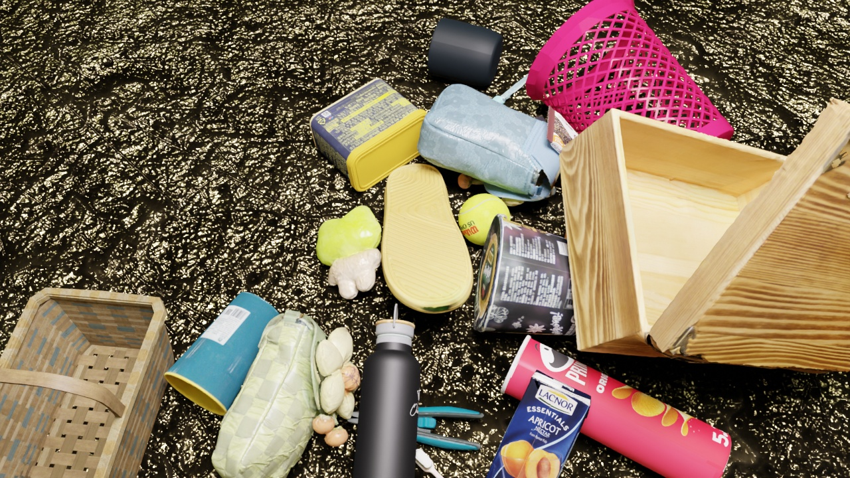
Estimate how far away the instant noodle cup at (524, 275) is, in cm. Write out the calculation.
Edge pixels: (501, 214), (501, 332)
Physical size ~ 13.2 cm
Apparent size = 332 - 214 = 118 px
Focal length ~ 610 px
Distance from the camera = focal length * physical size / apparent size = 610 * 13.2 / 118 = 68.2 cm
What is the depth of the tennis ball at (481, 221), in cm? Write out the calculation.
Edge pixels: (463, 235), (502, 199)
Physical size ~ 6.7 cm
Apparent size = sqrt((502 - 463)**2 + (235 - 199)**2) = 53 px
Distance from the camera = focal length * physical size / apparent size = 610 * 6.7 / 53 = 77.1 cm
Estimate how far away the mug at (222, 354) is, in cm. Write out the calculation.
Edge pixels: (260, 298), (189, 400)
Physical size ~ 13.9 cm
Apparent size = sqrt((260 - 189)**2 + (400 - 298)**2) = 124 px
Distance from the camera = focal length * physical size / apparent size = 610 * 13.9 / 124 = 68.4 cm
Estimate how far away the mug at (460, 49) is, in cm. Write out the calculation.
Edge pixels: (430, 43), (499, 61)
Physical size ~ 10.9 cm
Apparent size = sqrt((499 - 430)**2 + (61 - 43)**2) = 71 px
Distance from the camera = focal length * physical size / apparent size = 610 * 10.9 / 71 = 93.6 cm
